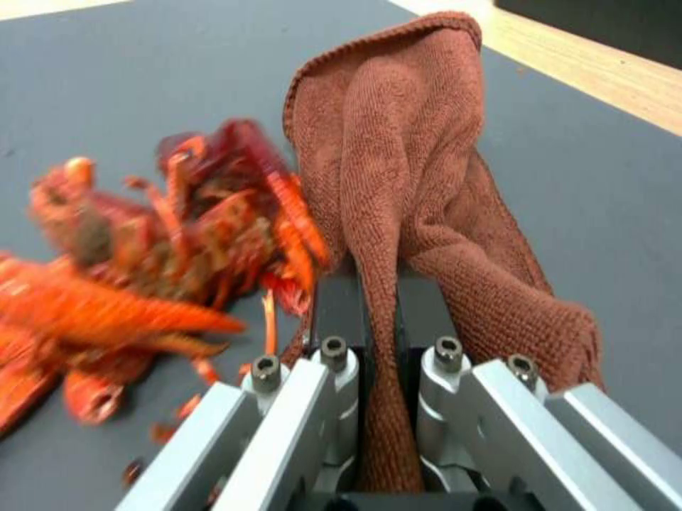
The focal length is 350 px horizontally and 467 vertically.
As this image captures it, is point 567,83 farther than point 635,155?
Yes

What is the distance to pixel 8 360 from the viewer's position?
0.118 m

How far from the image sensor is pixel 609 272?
0.144 metres

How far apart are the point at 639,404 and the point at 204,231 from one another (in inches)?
6.13

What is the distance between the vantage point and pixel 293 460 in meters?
0.063

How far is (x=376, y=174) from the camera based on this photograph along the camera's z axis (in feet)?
0.432

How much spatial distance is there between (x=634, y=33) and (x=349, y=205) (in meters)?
0.332

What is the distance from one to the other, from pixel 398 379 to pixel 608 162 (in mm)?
174

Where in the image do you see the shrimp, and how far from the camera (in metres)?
[163, 233], 0.125 metres

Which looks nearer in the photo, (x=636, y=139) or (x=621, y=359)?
(x=621, y=359)

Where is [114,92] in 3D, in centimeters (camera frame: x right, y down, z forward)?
(-15.1, -8.2, 22.8)

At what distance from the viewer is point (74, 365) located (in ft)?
0.376

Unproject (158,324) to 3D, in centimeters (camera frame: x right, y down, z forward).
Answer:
(-6.2, 1.7, 11.6)

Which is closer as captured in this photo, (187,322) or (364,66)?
(187,322)

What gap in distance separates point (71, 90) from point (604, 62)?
40.2cm

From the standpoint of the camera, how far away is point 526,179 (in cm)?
18.1

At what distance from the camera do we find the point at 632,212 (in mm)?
167

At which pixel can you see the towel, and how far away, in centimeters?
(406,177), 13.5 centimeters

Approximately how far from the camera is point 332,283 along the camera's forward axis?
0.114m
